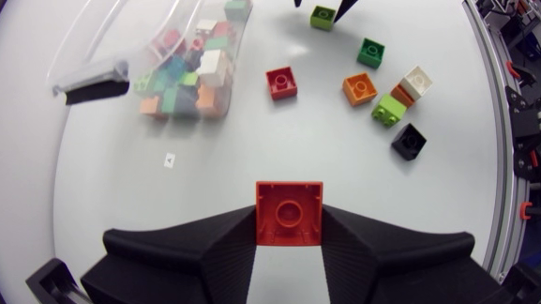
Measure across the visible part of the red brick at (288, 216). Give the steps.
Physical size: about 3.2 cm
Edges: (288, 246), (289, 182)
Apparent size = sqrt((289 - 288)^2 + (246 - 182)^2) = 64 px
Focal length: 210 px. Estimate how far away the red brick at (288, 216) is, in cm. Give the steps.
Depth = focal length * physical size / apparent size = 210 * 3.2 / 64 = 10.5 cm
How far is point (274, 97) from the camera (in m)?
0.246
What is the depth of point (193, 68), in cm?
16.1
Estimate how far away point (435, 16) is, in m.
0.281
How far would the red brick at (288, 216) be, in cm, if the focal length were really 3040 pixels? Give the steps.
Depth = focal length * physical size / apparent size = 3040 * 3.2 / 64 = 152.0 cm
